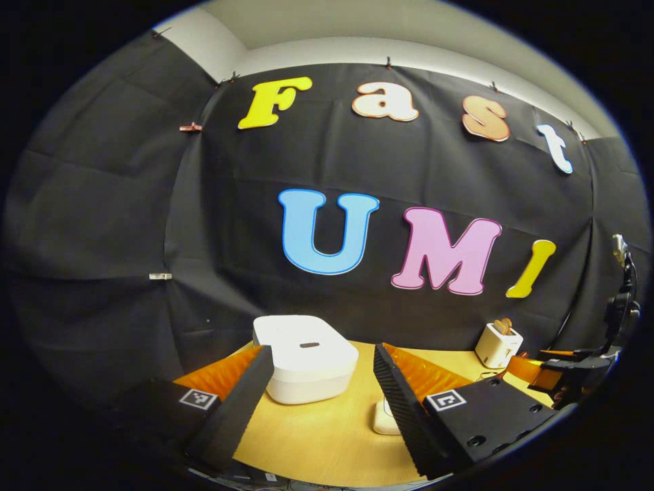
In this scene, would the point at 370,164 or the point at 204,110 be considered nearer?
the point at 370,164

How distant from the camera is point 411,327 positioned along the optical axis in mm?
744

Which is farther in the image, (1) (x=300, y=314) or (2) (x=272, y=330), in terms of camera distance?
(1) (x=300, y=314)

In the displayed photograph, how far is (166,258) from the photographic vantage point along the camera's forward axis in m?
0.71

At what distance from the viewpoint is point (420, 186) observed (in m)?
0.63

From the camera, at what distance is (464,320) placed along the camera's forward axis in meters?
0.69

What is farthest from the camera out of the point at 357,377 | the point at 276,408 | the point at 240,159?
the point at 240,159

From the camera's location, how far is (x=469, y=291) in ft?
2.15

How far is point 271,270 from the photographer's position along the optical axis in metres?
0.79

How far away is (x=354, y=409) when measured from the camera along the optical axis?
41.2cm

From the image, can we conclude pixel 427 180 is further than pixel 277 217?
No

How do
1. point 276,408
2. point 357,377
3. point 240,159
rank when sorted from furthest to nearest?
point 240,159
point 357,377
point 276,408

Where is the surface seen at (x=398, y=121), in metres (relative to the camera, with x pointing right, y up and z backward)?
(0.245, 0.485, -0.612)

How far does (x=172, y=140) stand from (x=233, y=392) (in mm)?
1021

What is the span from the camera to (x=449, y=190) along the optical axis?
613 mm

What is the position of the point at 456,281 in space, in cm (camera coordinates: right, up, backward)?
(45.0, -13.8, -65.6)

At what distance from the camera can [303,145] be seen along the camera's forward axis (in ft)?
2.27

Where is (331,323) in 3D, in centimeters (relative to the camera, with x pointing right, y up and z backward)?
(1.8, -34.7, -80.6)

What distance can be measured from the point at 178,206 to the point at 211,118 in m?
0.52

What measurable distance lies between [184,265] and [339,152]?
778 millimetres

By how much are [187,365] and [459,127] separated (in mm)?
1566

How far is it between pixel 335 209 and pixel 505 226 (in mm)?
613

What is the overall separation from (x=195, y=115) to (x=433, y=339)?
1.55 meters
